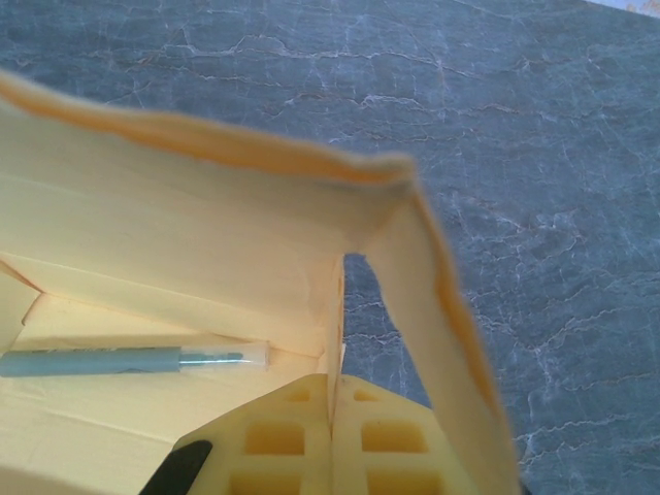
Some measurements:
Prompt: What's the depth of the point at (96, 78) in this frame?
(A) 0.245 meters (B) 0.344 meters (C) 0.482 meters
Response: A

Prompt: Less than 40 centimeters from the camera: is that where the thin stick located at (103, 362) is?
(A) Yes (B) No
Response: A

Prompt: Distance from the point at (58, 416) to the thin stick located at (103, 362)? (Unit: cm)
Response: 2.8 centimeters

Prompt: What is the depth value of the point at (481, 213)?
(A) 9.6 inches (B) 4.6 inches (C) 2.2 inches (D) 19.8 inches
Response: A

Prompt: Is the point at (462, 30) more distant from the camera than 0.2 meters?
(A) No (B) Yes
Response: B

